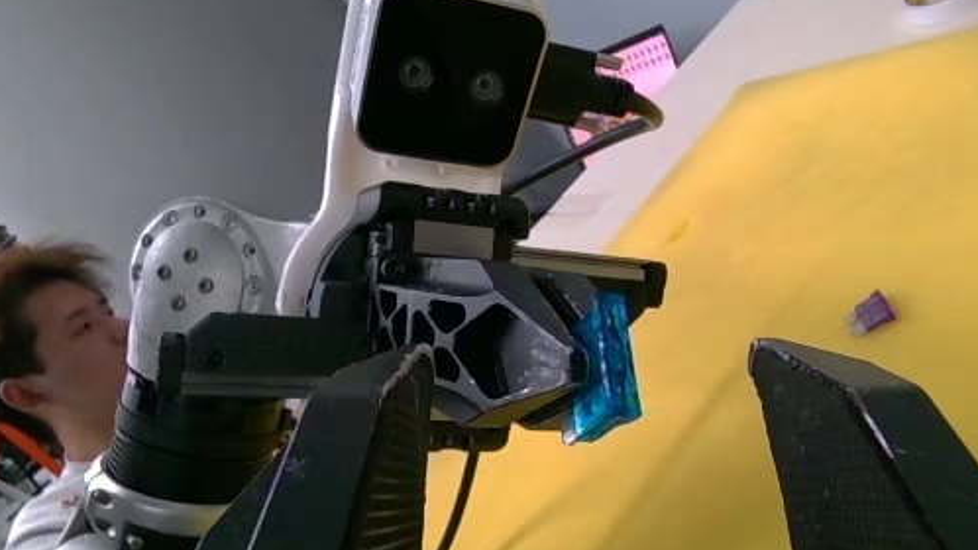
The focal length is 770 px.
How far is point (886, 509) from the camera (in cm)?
6.8
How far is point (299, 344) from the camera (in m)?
0.162
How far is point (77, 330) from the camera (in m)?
0.855
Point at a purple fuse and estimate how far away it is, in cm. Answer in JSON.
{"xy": [872, 313], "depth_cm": 31.8}
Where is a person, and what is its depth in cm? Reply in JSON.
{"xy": [14, 346], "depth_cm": 83.7}
